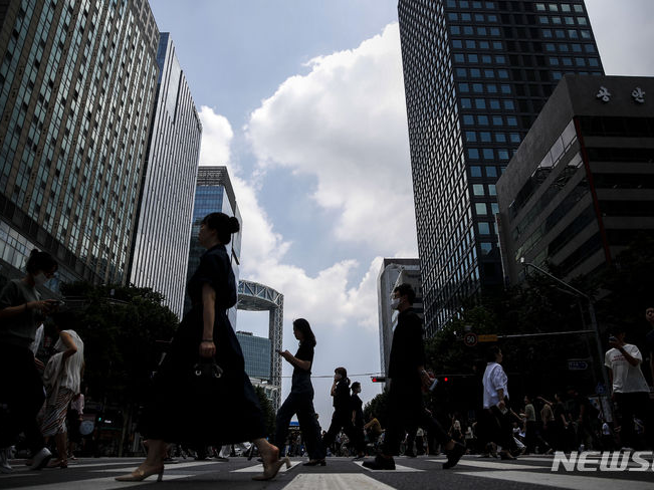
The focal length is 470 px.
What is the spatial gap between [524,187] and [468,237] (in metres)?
19.2

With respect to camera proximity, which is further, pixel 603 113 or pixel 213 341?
pixel 603 113

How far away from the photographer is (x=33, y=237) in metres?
36.1

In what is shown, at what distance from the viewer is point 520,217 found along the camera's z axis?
51.9m

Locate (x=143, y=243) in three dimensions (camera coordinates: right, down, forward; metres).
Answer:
(-25.46, -0.21, 65.47)

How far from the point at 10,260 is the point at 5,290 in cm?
3313

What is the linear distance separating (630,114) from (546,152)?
7.59 m

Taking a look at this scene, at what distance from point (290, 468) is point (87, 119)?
51132 mm

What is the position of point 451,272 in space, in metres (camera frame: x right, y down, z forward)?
(20.87, 4.62, 77.35)

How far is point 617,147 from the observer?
39522 millimetres

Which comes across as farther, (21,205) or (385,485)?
(21,205)

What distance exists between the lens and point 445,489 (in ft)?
7.60

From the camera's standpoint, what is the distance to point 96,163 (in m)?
50.7

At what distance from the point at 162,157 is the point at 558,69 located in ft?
222

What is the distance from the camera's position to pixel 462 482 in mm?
2693

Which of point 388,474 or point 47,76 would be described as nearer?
point 388,474

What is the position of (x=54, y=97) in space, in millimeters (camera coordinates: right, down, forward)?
(-23618, -12788, 41219)

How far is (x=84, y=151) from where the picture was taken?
47.6 meters

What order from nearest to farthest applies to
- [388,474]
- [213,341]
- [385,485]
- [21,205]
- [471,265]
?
1. [385,485]
2. [213,341]
3. [388,474]
4. [21,205]
5. [471,265]

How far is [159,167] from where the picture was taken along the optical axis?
7413cm

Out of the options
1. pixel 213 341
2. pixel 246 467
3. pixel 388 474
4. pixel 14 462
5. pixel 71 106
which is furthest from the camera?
pixel 71 106

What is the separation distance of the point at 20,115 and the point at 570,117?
45444 mm

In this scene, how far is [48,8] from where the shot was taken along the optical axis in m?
40.0
